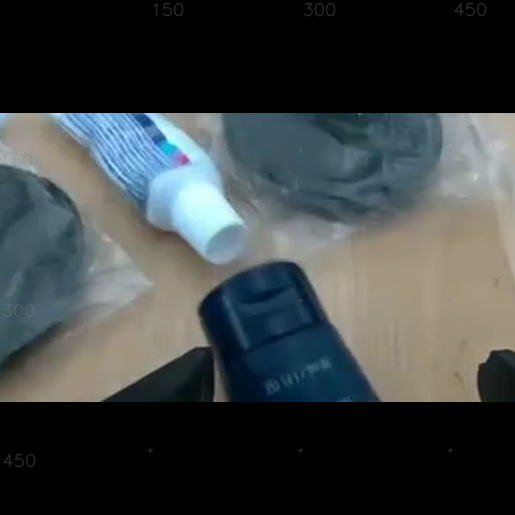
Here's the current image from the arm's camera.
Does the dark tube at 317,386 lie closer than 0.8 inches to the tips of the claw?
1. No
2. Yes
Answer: 2. Yes
